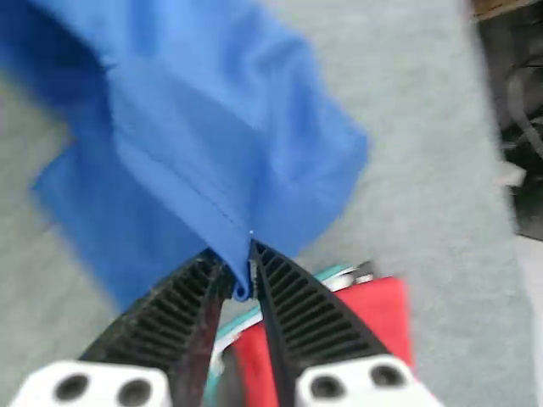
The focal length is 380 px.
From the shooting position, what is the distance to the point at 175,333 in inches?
3.60

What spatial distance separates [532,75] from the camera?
1.38 meters

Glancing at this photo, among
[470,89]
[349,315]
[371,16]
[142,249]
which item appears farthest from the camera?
[470,89]

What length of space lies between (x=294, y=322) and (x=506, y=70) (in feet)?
5.11

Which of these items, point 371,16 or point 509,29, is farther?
point 509,29

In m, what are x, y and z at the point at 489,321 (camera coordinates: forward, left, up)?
(0.423, -0.243, -0.134)

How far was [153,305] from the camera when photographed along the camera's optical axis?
9.7 centimetres

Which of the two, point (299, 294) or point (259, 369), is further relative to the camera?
point (259, 369)

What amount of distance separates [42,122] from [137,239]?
0.304ft

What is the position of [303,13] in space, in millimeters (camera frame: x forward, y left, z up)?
(297, -28, 143)

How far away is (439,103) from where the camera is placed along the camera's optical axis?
358mm

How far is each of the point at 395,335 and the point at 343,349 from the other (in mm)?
240

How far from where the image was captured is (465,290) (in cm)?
40.2

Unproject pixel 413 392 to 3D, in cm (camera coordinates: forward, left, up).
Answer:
(7.2, -2.7, -3.6)

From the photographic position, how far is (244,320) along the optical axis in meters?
0.29

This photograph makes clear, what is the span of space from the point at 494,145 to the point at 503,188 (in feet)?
0.16

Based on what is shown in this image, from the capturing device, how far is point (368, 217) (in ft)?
1.13

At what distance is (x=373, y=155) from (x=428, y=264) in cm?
12.7

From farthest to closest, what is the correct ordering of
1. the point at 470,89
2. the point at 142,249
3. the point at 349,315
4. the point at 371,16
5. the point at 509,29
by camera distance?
the point at 509,29 > the point at 470,89 > the point at 371,16 > the point at 142,249 > the point at 349,315

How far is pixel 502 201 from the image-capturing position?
40.7cm

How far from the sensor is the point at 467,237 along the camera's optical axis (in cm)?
39.3

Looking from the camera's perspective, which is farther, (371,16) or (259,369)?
(371,16)

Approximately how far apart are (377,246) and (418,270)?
0.06 metres
